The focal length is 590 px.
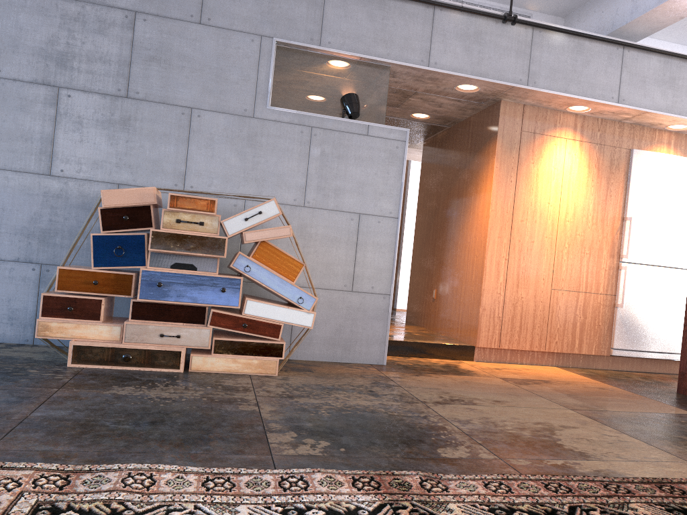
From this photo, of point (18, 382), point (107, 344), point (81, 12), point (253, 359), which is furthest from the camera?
point (81, 12)

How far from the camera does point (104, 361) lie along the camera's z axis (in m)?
4.03

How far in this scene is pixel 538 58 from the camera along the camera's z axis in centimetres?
566

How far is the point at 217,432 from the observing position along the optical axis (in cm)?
284

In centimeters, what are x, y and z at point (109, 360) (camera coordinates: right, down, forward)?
(-177, 61, 404)

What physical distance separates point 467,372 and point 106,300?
309 cm

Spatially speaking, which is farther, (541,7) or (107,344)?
(541,7)

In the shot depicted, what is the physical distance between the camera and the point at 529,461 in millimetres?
2875

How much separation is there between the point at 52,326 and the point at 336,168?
255 cm

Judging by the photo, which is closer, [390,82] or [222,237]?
[222,237]

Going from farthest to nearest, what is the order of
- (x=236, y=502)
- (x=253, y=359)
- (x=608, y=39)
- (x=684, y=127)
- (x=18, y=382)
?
(x=684, y=127) > (x=608, y=39) > (x=253, y=359) > (x=18, y=382) > (x=236, y=502)

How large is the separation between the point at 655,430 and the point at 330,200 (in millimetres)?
3059

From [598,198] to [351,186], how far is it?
289cm

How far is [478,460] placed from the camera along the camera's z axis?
2.81 meters

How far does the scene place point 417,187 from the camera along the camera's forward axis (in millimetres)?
10411

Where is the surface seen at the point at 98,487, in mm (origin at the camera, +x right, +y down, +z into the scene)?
(-916, 734, 2013)

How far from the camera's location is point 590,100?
5857 mm

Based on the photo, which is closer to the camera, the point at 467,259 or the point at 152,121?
the point at 152,121

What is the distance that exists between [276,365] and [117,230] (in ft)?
4.83

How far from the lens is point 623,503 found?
237cm

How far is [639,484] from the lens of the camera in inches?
104

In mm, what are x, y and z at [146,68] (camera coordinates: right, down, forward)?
(-1798, -1637, 4803)

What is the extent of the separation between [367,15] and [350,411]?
11.6 feet
